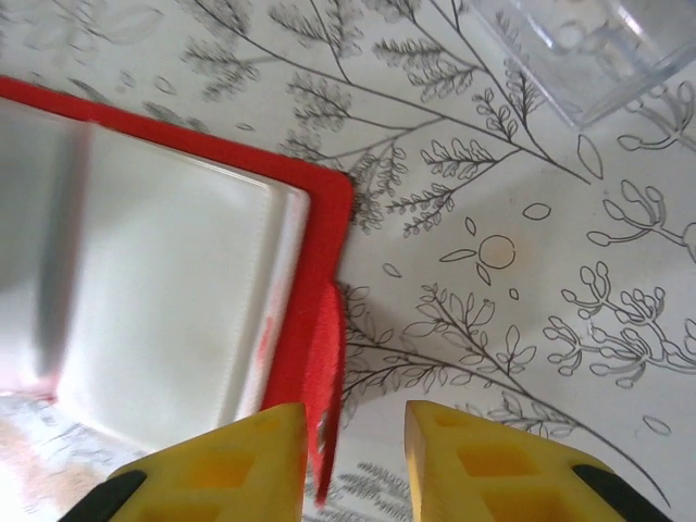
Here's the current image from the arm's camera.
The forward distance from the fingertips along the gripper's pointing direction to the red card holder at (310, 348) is 1.3 inches.
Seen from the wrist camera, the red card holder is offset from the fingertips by 0.5 inches left.
